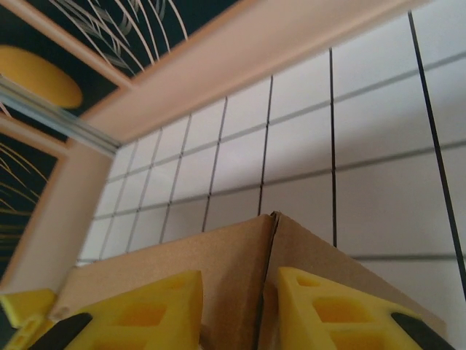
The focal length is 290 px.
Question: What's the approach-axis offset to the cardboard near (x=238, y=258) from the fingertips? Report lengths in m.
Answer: 0.017

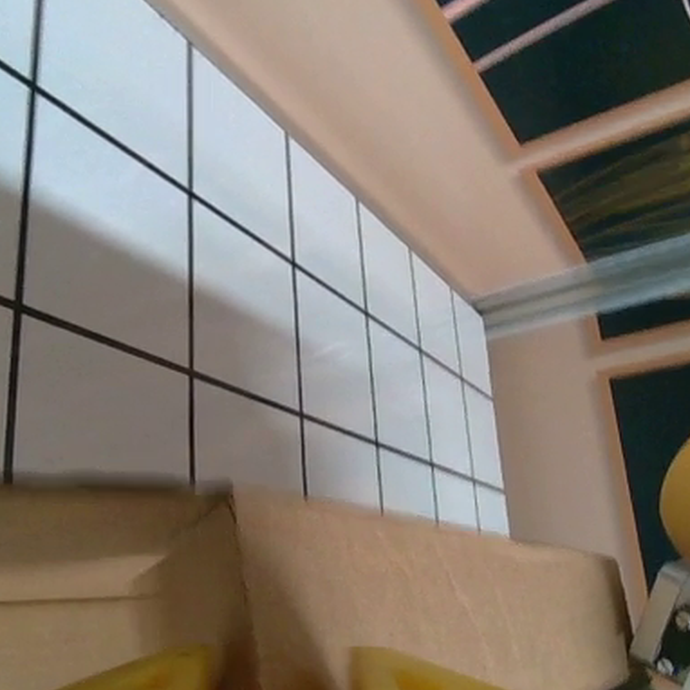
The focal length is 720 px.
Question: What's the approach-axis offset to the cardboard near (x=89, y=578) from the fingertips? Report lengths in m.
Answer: 0.141

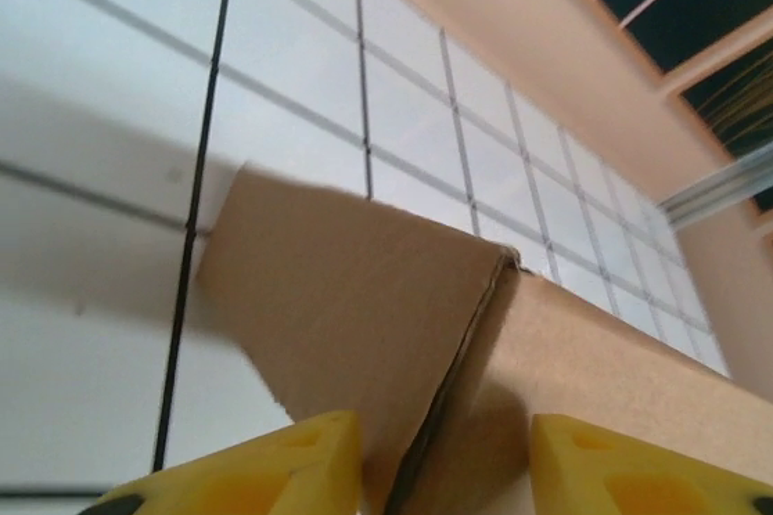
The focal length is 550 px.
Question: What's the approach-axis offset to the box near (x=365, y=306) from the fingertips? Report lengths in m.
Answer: 0.032

